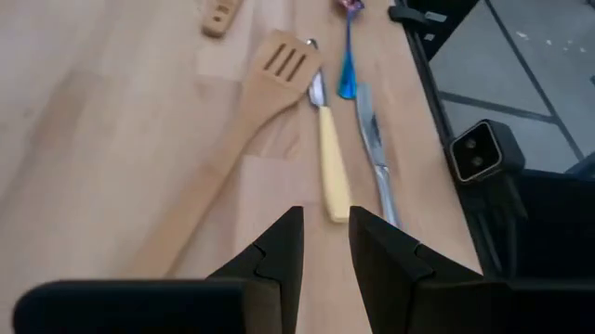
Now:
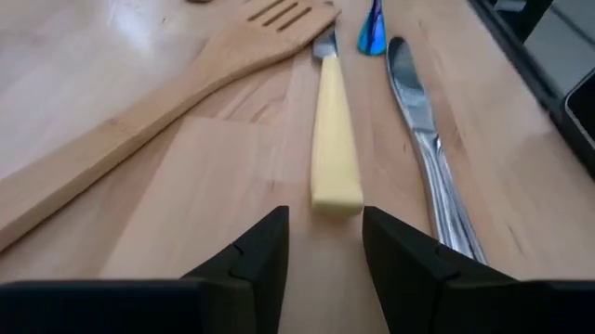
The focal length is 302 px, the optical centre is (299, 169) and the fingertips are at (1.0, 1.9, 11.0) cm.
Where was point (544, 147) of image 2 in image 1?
[439, 173]
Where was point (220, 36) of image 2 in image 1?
[250, 86]
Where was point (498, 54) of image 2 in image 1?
[423, 98]
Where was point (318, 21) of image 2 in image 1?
[311, 70]
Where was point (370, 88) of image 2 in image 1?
[348, 129]
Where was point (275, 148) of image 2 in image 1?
[301, 178]
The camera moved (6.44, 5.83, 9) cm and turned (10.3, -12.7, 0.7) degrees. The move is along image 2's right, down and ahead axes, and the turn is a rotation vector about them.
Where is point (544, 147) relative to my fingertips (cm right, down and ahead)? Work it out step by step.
Match in image 1: (439, 173)
Lens distortion: small
Without the rotation = (439, 173) rotated by (-10.3, 12.7, -0.7) degrees = (536, 230)
Disparity in y = 230 - 147 = 83 px
Pixels from centre = 230 - 169 = 61 px
Depth = (focal length * move down - pixels from centre * move ahead) / disparity = (302 * 5.83 - 61 * 9) / 83 = (1760.66 - 549) / 83 = 1211.66 / 83 = 14.6 cm
Right of the camera: about 12.0 cm
Down from the camera: about -1.1 cm
From the fingertips = (right, down, depth) - fingertips = (12.0, -1.1, 14.6) - (1.0, 1.9, 11.0) = (11.0, -3.0, 3.6) cm
Is that point where the fingertips would close? no
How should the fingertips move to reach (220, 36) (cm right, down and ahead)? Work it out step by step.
Match in image 1: (250, 86)
Lens distortion: small
Without the rotation = (250, 86) rotated by (-10.3, 12.7, -0.7) degrees = (317, 143)
Disparity in y = 143 - 36 = 107 px
Pixels from centre = 143 - 169 = -26 px
Depth = (focal length * move down - pixels from centre * move ahead) / disparity = (302 * 5.83 - (-26) * 9) / 107 = (1760.66 - (-234)) / 107 = 1994.66 / 107 = 18.6 cm
Right of the camera = (x - centre x) * depth / focal length = (220 - 299) * 18.6 / 302 = -4.9 cm
Down from the camera = (y - centre y) * depth / focal length = (36 - 169) * 18.6 / 302 = -8.2 cm
From the fingertips = (right, down, depth) - fingertips = (-4.9, -8.2, 18.6) - (1.0, 1.9, 11.0) = (-5.9, -10.1, 7.6) cm
Is that point where the fingertips would close? no
